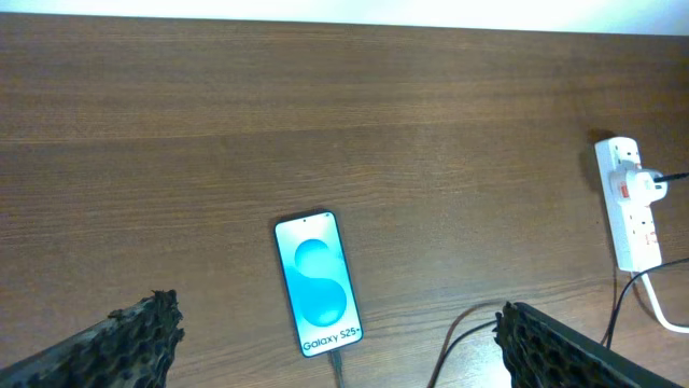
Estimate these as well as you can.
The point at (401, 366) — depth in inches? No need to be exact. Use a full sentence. The range from the camera to the point at (401, 366) is 17 inches.
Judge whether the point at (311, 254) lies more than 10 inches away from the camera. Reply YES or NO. YES.
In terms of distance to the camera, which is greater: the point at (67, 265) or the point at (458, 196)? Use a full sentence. As for the point at (67, 265) and the point at (458, 196), the farther away is the point at (458, 196).
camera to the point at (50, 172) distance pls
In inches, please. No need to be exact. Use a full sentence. From where the picture was taken, the point at (50, 172) is about 14 inches away.
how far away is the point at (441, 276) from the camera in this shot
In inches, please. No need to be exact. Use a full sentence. The distance between the camera and the point at (441, 276) comes out to 18 inches.
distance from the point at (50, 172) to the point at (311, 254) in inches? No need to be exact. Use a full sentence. A straight line from the point at (50, 172) to the point at (311, 254) would be 11 inches long.
